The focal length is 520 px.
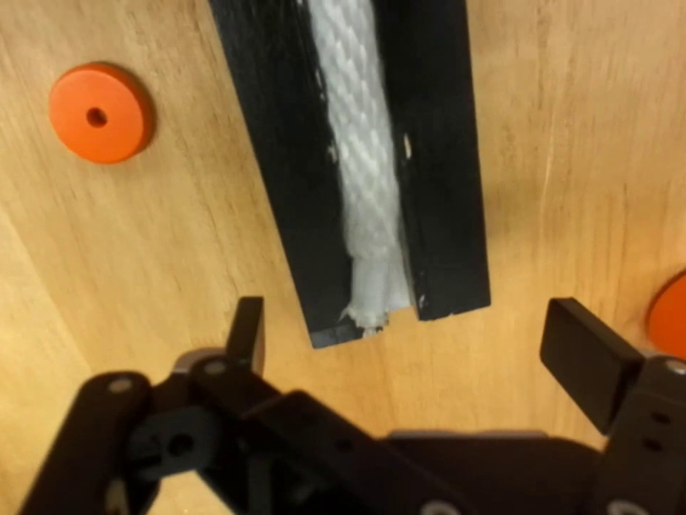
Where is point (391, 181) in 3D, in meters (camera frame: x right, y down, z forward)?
(0.016, -0.025, 0.173)

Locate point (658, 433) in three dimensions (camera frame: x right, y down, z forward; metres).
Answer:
(0.052, 0.029, 0.090)

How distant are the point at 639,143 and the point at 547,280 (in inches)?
2.88

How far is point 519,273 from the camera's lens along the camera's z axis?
10.39 inches

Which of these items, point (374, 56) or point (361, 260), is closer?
point (374, 56)

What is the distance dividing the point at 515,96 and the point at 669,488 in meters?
0.18

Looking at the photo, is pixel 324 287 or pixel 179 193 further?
pixel 179 193

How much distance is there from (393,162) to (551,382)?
0.19m

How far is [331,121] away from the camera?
0.16m

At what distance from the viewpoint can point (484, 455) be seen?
0.09m

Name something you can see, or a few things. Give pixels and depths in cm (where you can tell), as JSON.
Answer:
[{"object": "white string", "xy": [361, 144]}, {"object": "black board", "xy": [444, 200], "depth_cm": 18.0}]

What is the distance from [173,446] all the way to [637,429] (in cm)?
8.9

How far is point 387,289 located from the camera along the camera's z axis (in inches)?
7.78

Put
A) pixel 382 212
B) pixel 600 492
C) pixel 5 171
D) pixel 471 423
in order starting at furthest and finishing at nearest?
pixel 471 423, pixel 5 171, pixel 382 212, pixel 600 492

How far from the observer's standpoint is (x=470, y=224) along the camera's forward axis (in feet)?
0.62

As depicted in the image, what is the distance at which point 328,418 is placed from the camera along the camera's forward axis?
0.297 ft

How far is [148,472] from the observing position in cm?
10.8

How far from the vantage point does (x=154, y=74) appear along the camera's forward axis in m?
0.20
